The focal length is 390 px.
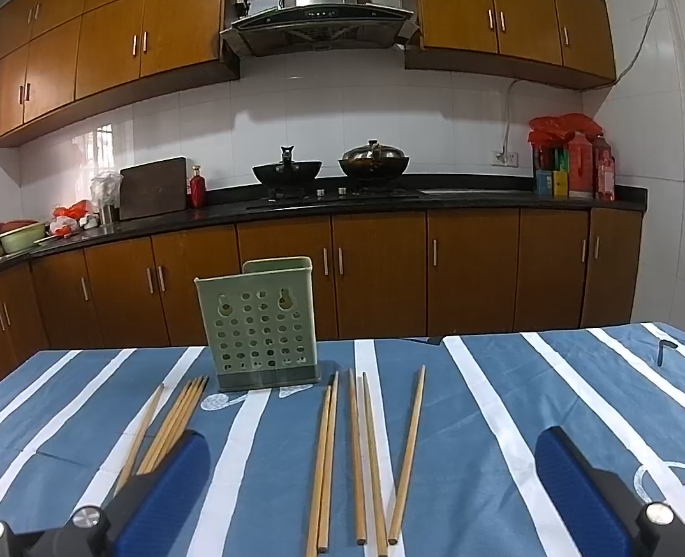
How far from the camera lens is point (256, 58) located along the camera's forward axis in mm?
1883

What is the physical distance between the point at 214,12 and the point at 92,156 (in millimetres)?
1141

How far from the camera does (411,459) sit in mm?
314

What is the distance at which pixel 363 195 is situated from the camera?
5.524 feet

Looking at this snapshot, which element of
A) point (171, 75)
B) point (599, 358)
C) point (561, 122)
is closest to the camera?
point (599, 358)

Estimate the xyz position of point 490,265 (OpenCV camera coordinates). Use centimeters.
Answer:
(63.0, -6.4, 160.3)

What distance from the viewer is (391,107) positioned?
6.470ft

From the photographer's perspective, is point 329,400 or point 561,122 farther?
point 561,122

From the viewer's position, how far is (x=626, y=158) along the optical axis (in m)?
1.634

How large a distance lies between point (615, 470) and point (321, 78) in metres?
2.122

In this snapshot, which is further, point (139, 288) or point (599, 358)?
point (139, 288)

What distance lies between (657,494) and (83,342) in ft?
6.898

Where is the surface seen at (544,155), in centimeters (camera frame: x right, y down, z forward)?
(111.1, -72.3, 192.7)

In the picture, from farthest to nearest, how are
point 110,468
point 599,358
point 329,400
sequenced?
1. point 599,358
2. point 329,400
3. point 110,468

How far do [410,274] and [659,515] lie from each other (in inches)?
61.72

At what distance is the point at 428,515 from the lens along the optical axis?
25.1 centimetres

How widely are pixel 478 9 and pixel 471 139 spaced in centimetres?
75.5

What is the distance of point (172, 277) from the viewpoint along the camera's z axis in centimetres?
156.5

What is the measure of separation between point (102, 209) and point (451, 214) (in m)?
1.858

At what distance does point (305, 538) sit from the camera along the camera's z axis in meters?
0.238

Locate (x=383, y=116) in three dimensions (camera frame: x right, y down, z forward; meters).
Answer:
(0.202, -0.878, 1.984)

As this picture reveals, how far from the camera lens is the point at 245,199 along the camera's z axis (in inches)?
80.76

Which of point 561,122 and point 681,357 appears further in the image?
point 561,122
